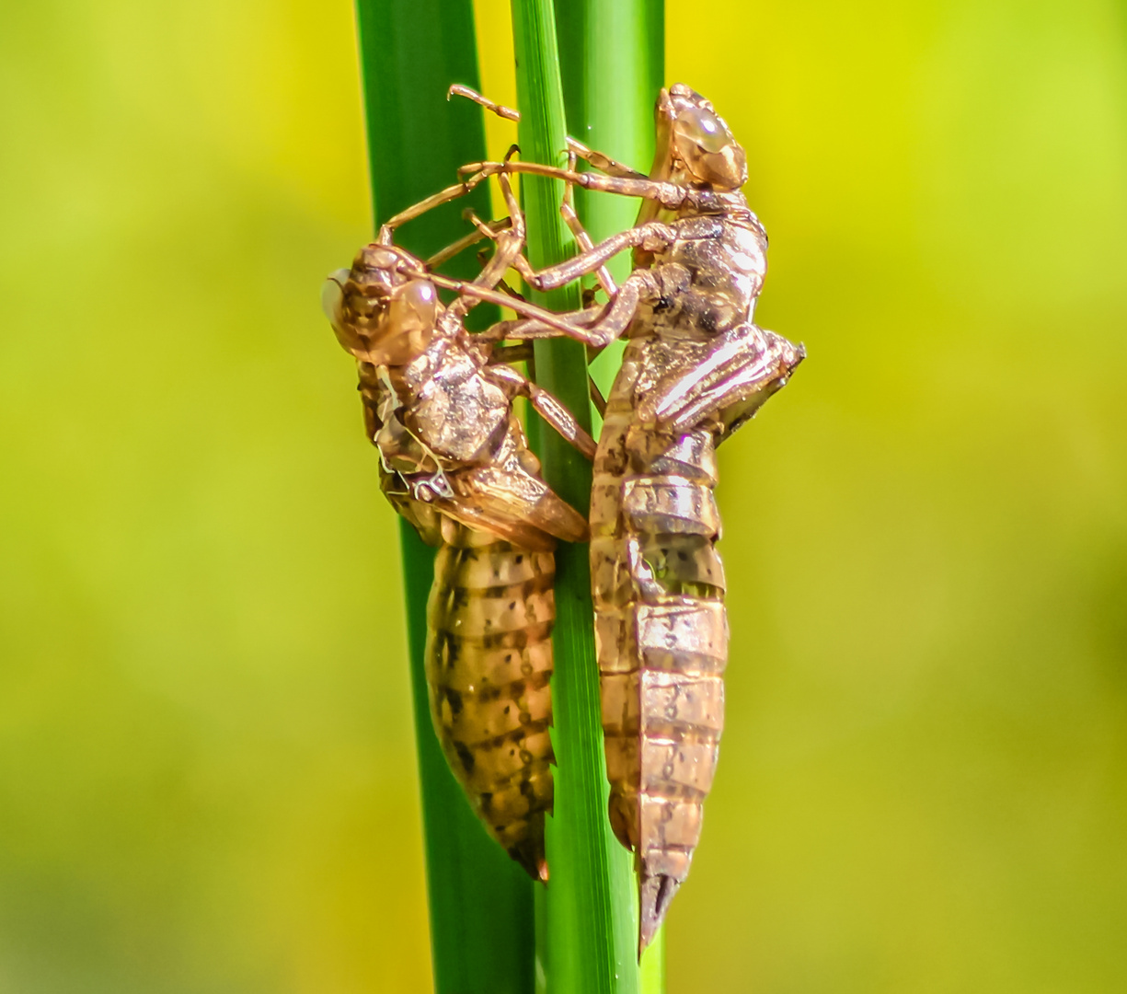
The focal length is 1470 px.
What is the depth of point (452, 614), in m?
0.073
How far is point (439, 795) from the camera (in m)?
0.081
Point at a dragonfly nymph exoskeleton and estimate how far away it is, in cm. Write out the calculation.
Pixel: (667, 463)
Edge pixels: (640, 943), (681, 85)
Size in pixels = √((681 - 640)² + (943 - 85)²) = 859 px
Physical size ≈ 4.2 cm
Depth = focal length × physical size / size in pixels = 1470 × 4.2 / 859 = 7.2 cm
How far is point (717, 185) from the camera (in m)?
0.080
